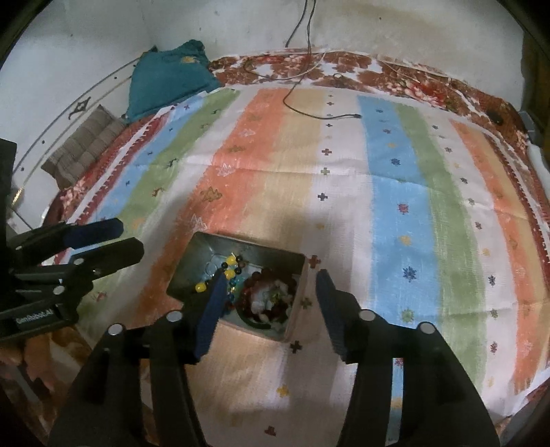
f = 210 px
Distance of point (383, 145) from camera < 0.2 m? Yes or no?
No

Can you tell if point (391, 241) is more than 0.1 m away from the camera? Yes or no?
Yes

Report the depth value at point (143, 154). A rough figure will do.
0.48 m

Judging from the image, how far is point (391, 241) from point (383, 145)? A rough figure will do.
0.23 m

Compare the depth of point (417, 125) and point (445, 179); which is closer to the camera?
Point (445, 179)

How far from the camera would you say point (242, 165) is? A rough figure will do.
0.39 m

